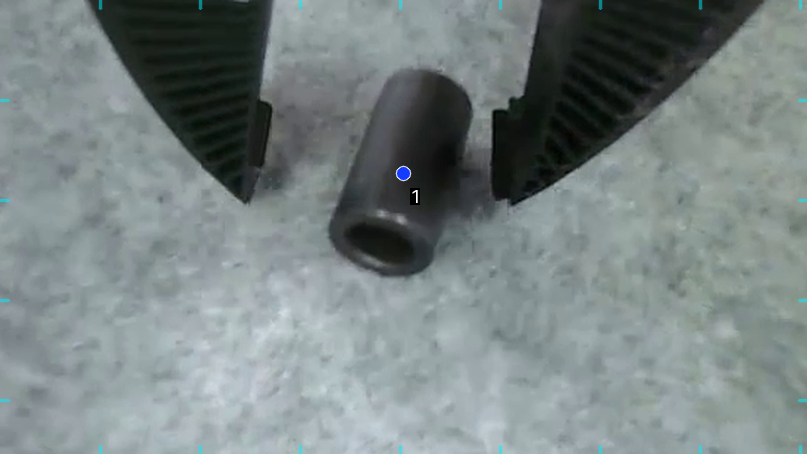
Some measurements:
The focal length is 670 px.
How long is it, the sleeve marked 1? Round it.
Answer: approx. 4 centimetres
